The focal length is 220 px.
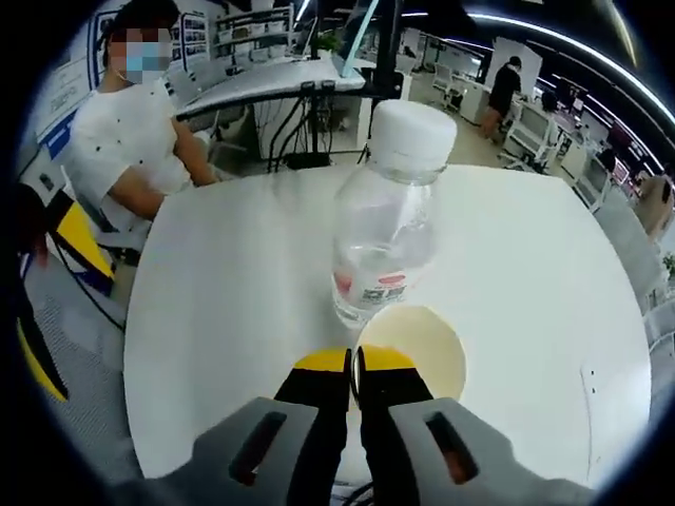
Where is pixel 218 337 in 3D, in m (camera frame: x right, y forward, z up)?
(-0.118, 0.168, -0.083)

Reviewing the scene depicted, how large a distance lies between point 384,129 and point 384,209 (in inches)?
1.24

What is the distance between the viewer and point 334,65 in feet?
0.896

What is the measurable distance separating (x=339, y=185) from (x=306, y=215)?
0.077 meters

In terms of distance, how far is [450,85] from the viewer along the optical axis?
3011 mm

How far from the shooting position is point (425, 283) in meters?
0.223

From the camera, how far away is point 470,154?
2.169 m

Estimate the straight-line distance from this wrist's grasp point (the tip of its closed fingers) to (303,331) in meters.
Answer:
0.077

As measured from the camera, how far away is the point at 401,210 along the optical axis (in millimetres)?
85

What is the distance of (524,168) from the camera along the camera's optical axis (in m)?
2.010

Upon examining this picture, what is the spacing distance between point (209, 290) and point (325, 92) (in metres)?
0.257

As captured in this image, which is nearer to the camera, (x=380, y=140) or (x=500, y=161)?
(x=380, y=140)

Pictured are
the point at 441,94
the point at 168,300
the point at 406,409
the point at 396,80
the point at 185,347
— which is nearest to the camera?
the point at 406,409

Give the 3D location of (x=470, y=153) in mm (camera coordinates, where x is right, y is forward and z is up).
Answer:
(1464, 2181, 1111)

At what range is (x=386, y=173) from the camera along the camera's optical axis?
80mm

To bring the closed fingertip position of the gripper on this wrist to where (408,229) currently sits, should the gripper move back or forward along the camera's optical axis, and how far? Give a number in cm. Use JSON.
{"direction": "back", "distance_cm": 3.8}

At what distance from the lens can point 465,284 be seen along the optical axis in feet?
0.736

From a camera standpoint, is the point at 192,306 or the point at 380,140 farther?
the point at 192,306

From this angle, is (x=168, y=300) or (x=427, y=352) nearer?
(x=427, y=352)

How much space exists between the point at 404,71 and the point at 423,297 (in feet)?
8.024

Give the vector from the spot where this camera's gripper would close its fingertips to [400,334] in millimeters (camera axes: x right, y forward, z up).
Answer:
(19, -10, 6)

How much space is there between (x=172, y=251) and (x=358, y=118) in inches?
68.37

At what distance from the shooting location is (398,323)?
120 mm

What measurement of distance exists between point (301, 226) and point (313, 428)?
0.229 meters

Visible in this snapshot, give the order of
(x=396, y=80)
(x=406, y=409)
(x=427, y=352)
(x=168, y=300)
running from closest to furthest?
(x=406, y=409)
(x=427, y=352)
(x=168, y=300)
(x=396, y=80)

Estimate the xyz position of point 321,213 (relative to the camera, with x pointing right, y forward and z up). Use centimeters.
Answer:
(-3.2, 27.2, 4.2)

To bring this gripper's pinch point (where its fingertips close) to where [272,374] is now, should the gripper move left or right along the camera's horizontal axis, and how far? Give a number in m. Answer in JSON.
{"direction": "left", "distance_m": 0.073}
